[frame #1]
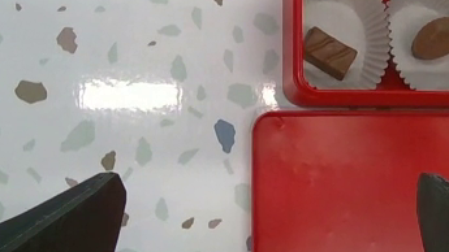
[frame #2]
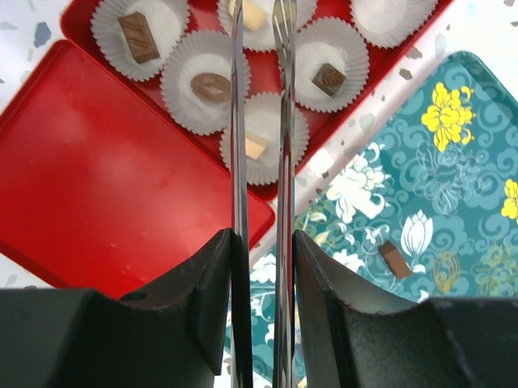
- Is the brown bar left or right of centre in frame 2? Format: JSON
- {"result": "left"}
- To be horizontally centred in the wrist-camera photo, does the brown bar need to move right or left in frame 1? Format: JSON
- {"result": "left"}
